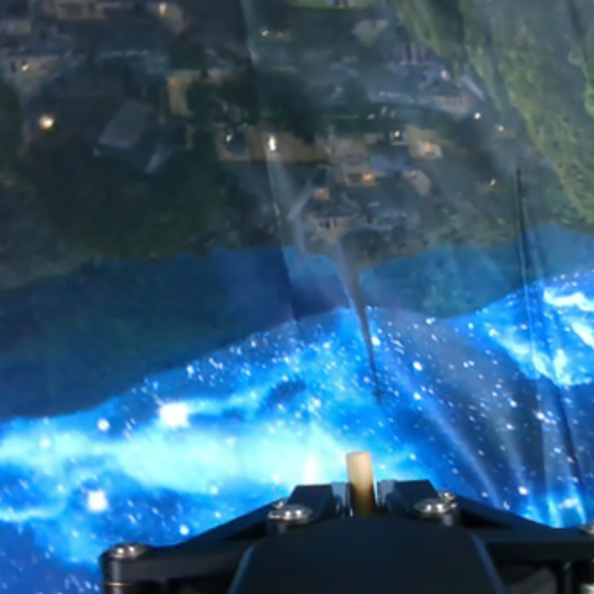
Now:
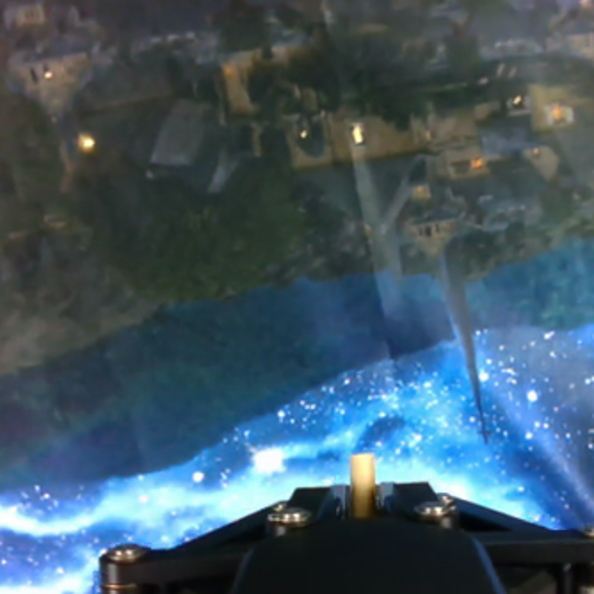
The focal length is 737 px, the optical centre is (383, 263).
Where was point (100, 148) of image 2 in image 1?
[57, 127]
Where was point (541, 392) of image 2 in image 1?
[425, 365]
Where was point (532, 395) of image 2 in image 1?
[417, 365]
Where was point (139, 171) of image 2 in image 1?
[87, 149]
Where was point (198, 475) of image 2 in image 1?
[103, 424]
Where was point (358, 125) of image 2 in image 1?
[273, 137]
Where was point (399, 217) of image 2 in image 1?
[303, 210]
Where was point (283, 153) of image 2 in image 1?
[210, 149]
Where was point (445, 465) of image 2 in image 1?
[342, 432]
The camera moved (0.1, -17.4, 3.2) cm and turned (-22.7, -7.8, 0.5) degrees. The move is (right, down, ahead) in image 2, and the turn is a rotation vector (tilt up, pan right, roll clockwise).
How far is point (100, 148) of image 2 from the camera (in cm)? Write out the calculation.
Same point in image 1: (57, 127)
Lens distortion: small
Without the rotation = (57, 127) rotated by (22.7, 7.8, -0.5) degrees = (126, -198)
Parallax in y = -198 − 148 = -346 px
Pixels from centre = -198 − 263 = -461 px
Depth = (focal length × move down − pixels from centre × move ahead) / parallax = (737 × (-17.4) − (-461) × 3.2) / (-346) = (-12823.8 − (-1475.2)) / (-346) = -11348.6 / (-346) = 32.8 cm
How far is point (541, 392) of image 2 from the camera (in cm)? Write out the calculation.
Same point in image 1: (425, 365)
Lens distortion: small
Without the rotation = (425, 365) rotated by (22.7, 7.8, -0.5) degrees = (530, 66)
Parallax in y = 66 − 392 = -326 px
Pixels from centre = 66 − 263 = -197 px
Depth = (focal length × move down − pixels from centre × move ahead) / parallax = (737 × (-17.4) − (-197) × 3.2) / (-326) = (-12823.8 − (-630.4)) / (-326) = -12193.4 / (-326) = 37.4 cm
